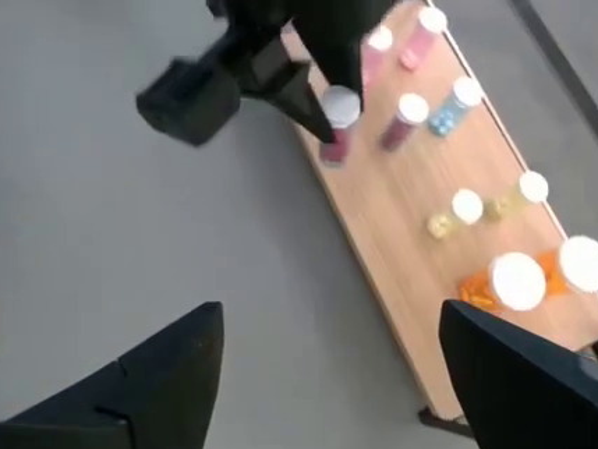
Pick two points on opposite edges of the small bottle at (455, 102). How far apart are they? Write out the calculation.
Real size ≈ 6.3 cm
Endpoints: (430, 129), (476, 82)
Apparent size = √((476 − 430)² + (129 − 82)²) = 66 px
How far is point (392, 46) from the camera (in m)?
0.47
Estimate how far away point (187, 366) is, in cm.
8.0
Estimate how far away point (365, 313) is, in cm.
43.9
